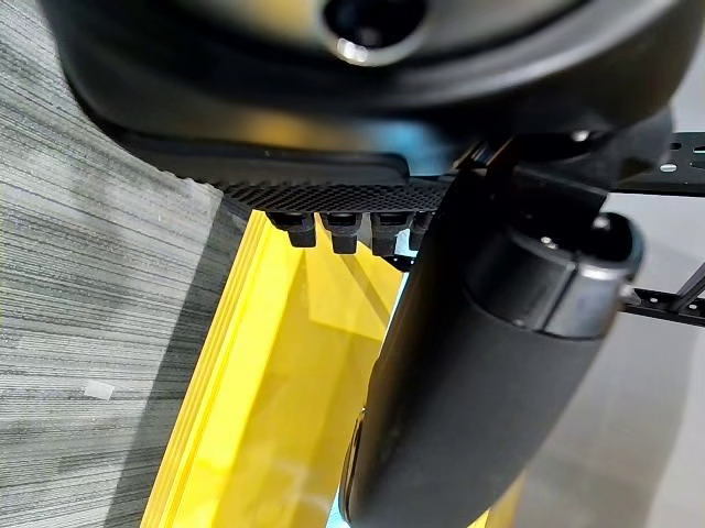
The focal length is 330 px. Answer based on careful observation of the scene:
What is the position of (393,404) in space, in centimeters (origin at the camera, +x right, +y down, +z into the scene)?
(0.5, 2.6, 6.8)

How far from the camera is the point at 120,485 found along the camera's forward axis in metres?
0.550

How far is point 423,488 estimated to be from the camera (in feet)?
0.242

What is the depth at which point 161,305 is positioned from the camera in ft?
1.834

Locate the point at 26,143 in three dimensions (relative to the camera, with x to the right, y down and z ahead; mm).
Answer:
(-423, -165, 406)

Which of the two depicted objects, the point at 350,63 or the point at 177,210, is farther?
the point at 177,210

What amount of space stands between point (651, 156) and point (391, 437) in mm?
69

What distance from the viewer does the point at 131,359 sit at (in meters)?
0.538

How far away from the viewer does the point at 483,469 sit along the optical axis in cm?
6.6

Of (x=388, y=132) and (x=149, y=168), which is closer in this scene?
(x=388, y=132)

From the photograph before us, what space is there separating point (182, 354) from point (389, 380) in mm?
640

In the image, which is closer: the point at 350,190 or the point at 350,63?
the point at 350,63

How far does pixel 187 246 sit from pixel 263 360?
241 mm

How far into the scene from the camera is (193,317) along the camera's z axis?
23.77 inches

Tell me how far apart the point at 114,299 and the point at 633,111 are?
630 mm

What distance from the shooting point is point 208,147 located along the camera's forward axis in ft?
0.168

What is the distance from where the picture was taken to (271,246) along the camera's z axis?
49.8cm

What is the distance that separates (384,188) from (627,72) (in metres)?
0.053

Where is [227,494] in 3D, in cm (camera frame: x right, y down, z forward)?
(-21.6, 33.3, 50.9)

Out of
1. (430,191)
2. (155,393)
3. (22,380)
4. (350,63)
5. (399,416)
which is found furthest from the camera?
(155,393)

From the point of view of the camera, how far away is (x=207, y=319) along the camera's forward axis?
0.625 meters

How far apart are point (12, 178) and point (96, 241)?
0.114 metres

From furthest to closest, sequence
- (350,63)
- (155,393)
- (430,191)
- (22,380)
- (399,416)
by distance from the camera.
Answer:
(155,393)
(22,380)
(430,191)
(399,416)
(350,63)
